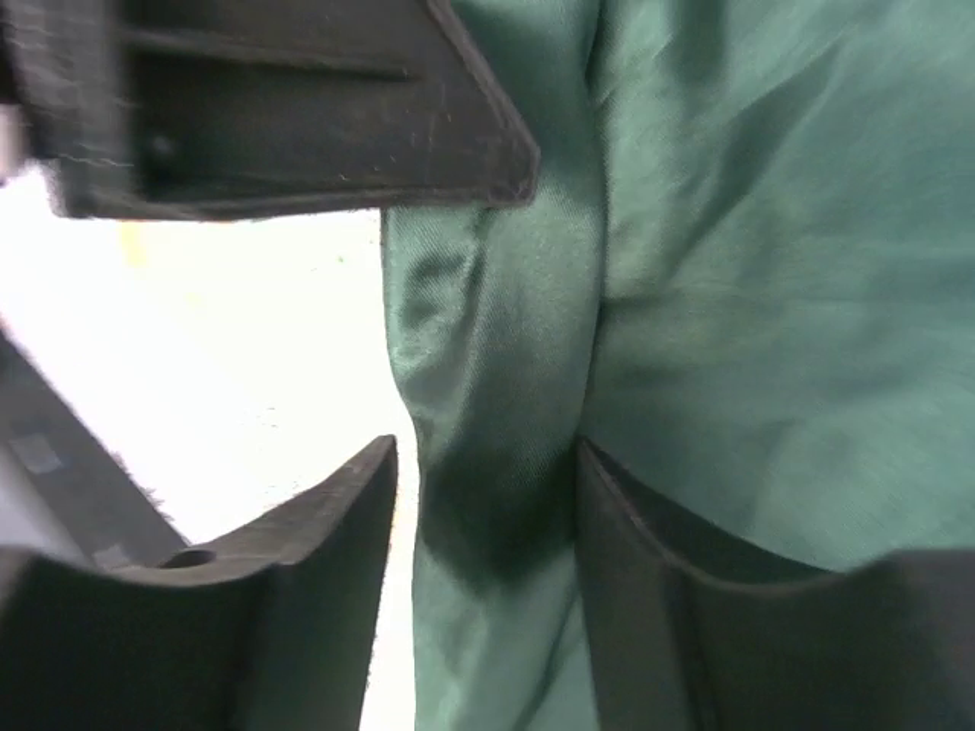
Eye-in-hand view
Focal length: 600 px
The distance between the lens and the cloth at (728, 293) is 5.3 inches.
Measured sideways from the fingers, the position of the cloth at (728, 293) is 2.2 inches to the right.
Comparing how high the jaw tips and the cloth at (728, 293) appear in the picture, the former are lower.
